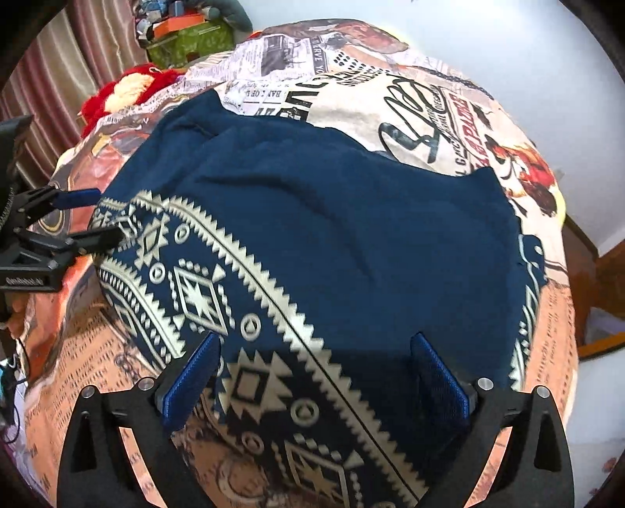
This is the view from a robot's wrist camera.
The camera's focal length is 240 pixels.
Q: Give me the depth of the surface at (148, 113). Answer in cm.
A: Roughly 28.8 cm
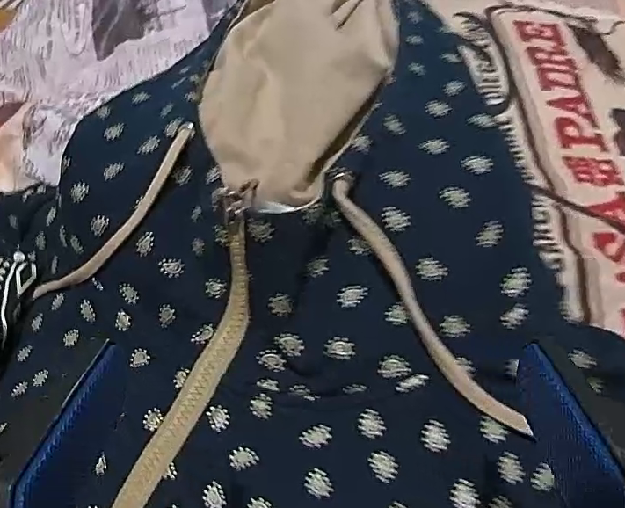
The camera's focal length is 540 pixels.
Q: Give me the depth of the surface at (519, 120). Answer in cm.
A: Roughly 29.3 cm
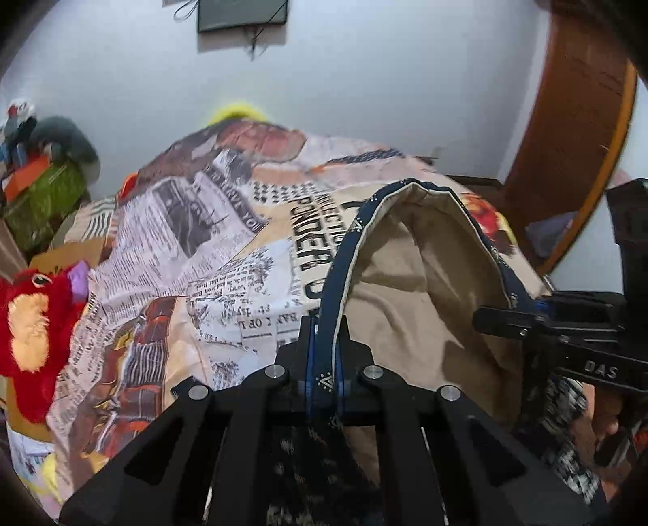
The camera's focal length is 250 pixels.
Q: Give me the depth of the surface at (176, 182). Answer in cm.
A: Roughly 39.6 cm
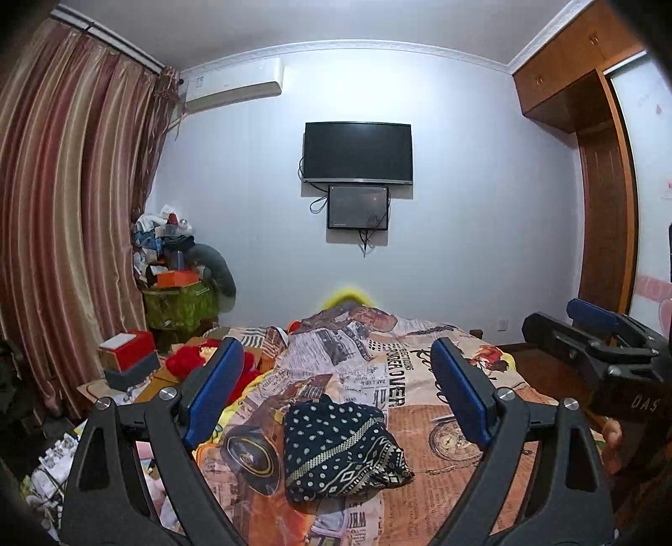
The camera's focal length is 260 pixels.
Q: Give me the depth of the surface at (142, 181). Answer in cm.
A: Roughly 154.8 cm
